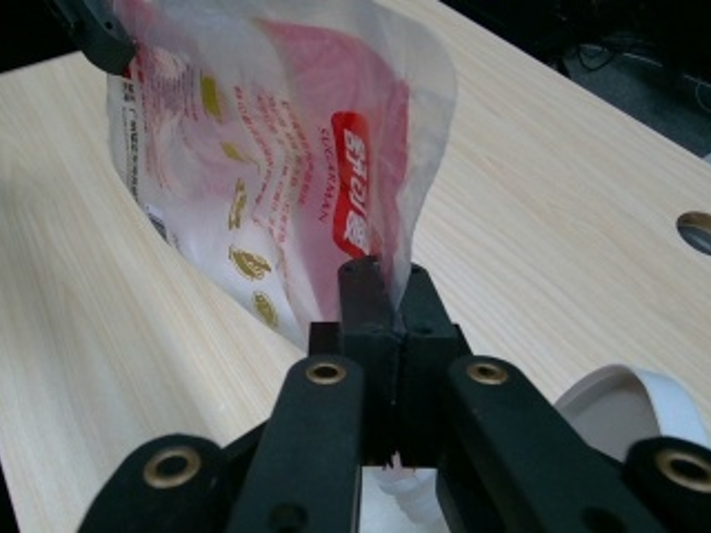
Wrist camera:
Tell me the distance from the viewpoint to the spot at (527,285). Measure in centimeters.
36.5 centimeters
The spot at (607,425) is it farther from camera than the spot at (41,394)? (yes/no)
no
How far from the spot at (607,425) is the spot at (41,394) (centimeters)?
31.2 centimeters
